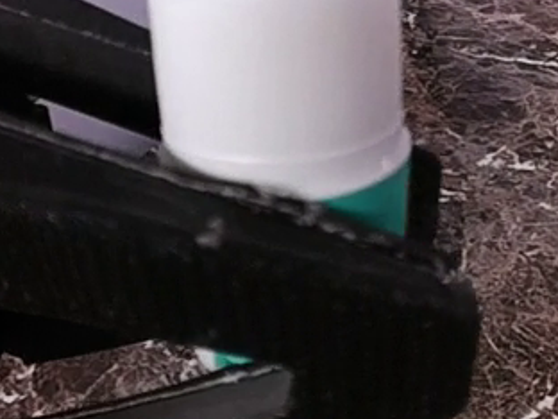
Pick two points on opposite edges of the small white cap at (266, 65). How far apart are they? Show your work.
Real size ~ 2.0 cm
Endpoints: (156, 71), (399, 59)
Apparent size = sqrt((399 - 156)**2 + (71 - 59)**2) = 243 px
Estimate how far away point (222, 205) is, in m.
0.046
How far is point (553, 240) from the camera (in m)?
0.385
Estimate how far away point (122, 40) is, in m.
0.072
